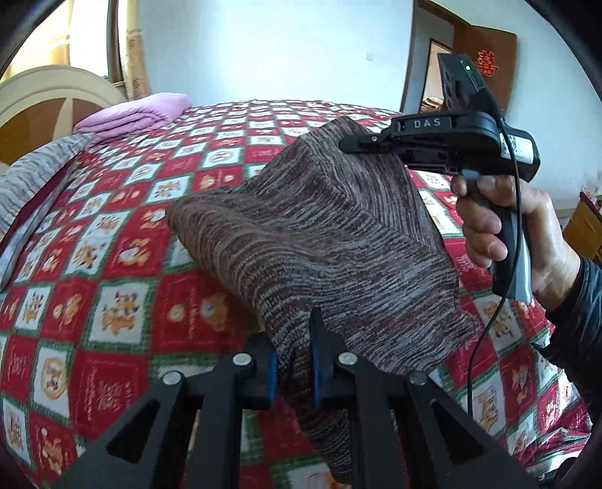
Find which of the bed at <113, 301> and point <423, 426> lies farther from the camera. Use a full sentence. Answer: Ranking the bed at <113, 301> and point <423, 426> by depth, the farther comes out as the bed at <113, 301>.
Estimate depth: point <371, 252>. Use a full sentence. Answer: Relative to the camera, point <371, 252> sits at a depth of 17.3 cm.
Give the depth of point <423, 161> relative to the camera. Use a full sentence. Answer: The estimated depth of point <423, 161> from the camera is 18.9 cm.
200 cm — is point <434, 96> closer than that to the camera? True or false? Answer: False
